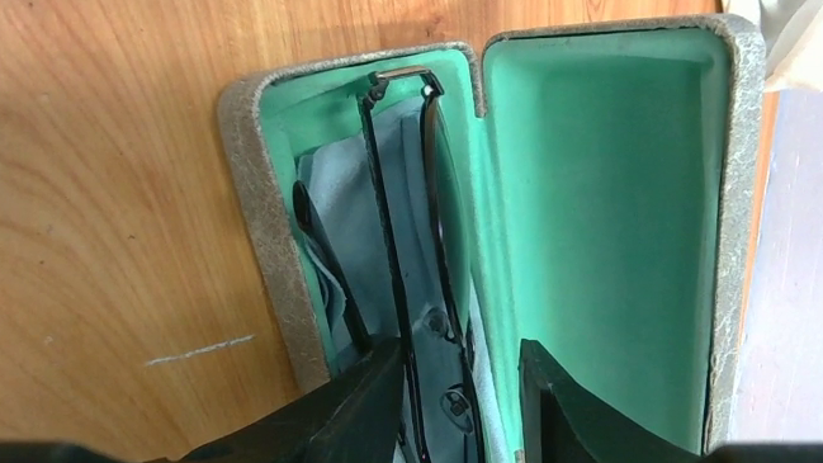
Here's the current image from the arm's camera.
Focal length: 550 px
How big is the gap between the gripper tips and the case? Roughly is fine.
7 centimeters

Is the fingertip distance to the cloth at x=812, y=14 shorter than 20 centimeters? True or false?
false

